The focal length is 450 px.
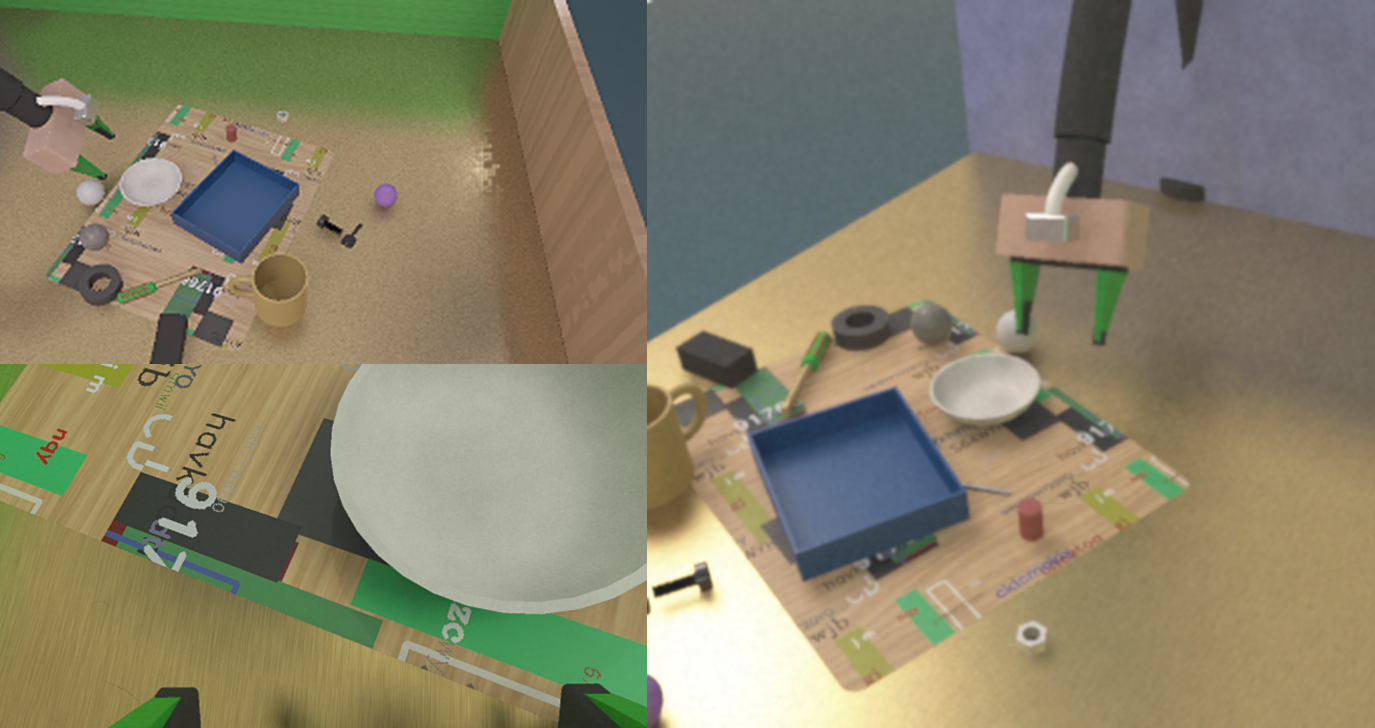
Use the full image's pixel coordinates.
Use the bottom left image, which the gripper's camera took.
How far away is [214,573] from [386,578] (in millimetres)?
58

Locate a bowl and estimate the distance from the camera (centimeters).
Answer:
(502, 477), 14.8 centimeters

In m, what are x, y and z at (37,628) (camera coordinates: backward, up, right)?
(-0.157, -0.029, -0.099)

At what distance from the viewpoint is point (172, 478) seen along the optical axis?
17.0 centimetres

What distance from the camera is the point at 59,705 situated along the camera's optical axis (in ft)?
0.483

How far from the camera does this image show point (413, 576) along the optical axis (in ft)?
0.391

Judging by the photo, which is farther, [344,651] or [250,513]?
[250,513]

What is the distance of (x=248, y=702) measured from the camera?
0.457 ft

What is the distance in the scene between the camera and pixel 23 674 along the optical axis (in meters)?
0.153

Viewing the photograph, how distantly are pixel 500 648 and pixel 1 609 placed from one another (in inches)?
6.70

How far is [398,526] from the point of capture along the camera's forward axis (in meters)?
0.142

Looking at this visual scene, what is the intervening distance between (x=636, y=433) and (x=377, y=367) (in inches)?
3.19

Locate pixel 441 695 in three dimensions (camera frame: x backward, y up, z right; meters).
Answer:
(-0.133, -0.044, 0.034)

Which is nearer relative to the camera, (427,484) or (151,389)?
(427,484)

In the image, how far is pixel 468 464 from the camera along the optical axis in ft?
0.496

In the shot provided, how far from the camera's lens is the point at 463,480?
0.149 m

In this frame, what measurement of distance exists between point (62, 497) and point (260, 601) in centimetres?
9.1
